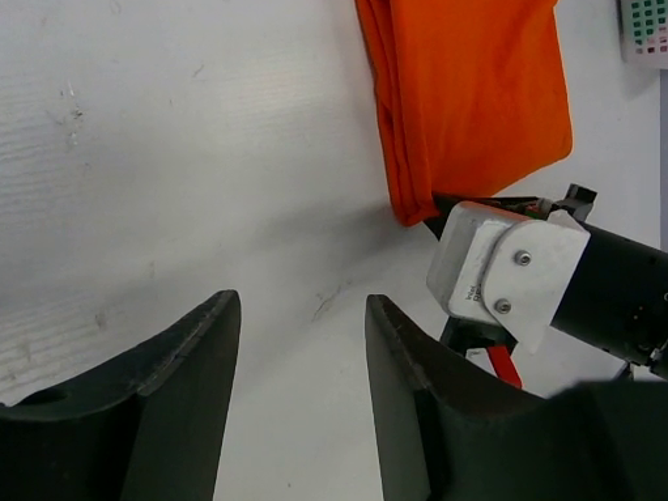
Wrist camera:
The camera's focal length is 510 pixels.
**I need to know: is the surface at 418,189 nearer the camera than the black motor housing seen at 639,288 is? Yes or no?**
no

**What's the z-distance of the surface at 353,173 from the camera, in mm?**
~310 millimeters

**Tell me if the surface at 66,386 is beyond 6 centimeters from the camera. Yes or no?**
yes

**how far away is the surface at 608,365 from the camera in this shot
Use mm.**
~671 millimeters

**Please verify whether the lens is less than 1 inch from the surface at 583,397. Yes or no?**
no

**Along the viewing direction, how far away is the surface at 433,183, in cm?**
~34 centimeters

